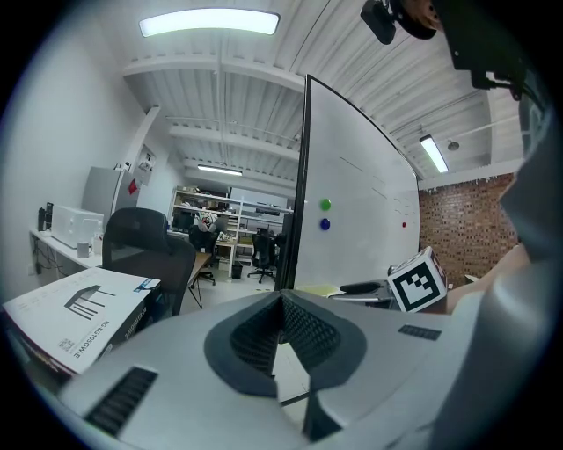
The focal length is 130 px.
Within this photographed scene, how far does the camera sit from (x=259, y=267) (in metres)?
3.00

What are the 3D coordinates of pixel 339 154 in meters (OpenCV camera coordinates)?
(0.194, -0.232, 0.390)

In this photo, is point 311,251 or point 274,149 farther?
point 274,149

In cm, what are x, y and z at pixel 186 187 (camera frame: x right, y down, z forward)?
(-285.1, -108.7, 339.6)

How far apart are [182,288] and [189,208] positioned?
3.87 metres

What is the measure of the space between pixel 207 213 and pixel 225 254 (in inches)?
72.72

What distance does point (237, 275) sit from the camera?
283.3 cm

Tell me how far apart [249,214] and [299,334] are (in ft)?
14.08

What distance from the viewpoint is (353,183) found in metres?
0.41

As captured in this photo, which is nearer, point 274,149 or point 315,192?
point 315,192

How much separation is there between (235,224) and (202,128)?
103.80 inches

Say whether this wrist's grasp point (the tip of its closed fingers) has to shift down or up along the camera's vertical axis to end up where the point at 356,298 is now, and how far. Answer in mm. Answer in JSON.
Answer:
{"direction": "down", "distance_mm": 68}

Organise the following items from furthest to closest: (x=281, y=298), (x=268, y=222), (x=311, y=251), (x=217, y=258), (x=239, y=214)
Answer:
(x=268, y=222)
(x=239, y=214)
(x=217, y=258)
(x=311, y=251)
(x=281, y=298)

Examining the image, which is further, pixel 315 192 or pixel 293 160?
pixel 293 160

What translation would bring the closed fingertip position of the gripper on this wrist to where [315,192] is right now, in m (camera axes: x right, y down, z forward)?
(0.081, -0.138, 0.230)

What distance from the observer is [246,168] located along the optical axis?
408.6 centimetres

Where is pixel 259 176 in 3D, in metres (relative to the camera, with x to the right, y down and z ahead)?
(-0.696, -1.537, 4.093)

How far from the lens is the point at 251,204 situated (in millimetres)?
4128

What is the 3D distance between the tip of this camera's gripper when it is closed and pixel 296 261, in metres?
0.20

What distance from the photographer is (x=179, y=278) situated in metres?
0.48

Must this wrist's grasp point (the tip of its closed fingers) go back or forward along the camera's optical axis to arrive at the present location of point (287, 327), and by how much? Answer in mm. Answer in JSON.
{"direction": "back", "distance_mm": 20}

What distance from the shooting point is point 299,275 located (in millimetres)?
315

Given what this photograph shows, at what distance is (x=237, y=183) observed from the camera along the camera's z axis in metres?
4.00

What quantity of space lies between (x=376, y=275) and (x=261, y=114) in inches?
106.65

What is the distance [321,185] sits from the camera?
350 mm

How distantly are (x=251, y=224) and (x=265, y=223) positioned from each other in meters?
0.48

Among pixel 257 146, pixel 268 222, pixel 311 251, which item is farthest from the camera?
pixel 268 222
